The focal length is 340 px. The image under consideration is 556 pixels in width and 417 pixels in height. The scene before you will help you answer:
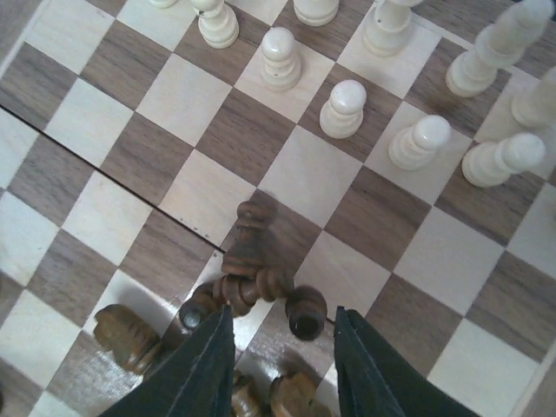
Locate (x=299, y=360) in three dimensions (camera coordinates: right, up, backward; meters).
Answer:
(0.009, -0.058, -0.130)

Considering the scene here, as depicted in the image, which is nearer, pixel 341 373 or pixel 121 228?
pixel 341 373

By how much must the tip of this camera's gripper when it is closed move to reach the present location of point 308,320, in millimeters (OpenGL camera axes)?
(8, -1, -9)

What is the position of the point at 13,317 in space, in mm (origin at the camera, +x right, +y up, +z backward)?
(-110, -46, -142)

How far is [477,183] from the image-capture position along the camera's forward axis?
0.410ft

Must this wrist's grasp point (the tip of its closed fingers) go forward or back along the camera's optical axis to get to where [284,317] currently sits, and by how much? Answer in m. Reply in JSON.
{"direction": "forward", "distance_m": 0.035}

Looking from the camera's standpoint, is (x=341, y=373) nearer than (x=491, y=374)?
Yes

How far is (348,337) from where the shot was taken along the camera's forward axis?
74 millimetres

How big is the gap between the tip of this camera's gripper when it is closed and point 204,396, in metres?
0.037

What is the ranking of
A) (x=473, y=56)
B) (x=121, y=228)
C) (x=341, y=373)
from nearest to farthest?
(x=341, y=373) < (x=473, y=56) < (x=121, y=228)

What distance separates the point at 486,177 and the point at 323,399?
3.97 inches

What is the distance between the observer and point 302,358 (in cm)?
13.0

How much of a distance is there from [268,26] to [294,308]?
0.366ft

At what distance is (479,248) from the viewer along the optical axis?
0.126m

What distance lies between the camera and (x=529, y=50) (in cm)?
13.0

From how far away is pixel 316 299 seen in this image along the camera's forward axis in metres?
0.118

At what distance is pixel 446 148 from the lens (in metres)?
0.130

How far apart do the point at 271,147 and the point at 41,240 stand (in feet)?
0.343

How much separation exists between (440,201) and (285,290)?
0.069 meters

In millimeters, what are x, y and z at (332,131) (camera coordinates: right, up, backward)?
(22, 29, -129)

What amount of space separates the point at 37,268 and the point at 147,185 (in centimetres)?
5.9

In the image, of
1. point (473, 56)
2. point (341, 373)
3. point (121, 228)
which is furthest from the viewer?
point (121, 228)

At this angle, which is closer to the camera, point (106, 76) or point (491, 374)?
point (491, 374)

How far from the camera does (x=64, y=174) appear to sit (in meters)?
0.142

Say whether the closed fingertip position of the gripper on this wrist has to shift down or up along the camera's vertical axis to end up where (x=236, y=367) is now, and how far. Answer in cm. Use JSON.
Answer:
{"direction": "down", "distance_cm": 2.8}

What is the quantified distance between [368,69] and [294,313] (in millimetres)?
98

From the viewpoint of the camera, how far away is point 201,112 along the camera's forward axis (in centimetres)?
13.9
